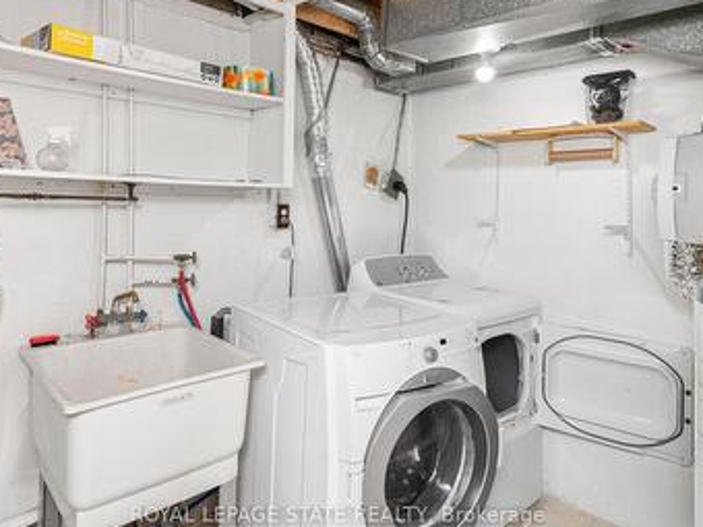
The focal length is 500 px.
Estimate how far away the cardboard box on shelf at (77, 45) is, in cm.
163.3
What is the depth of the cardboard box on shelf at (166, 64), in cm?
184.9
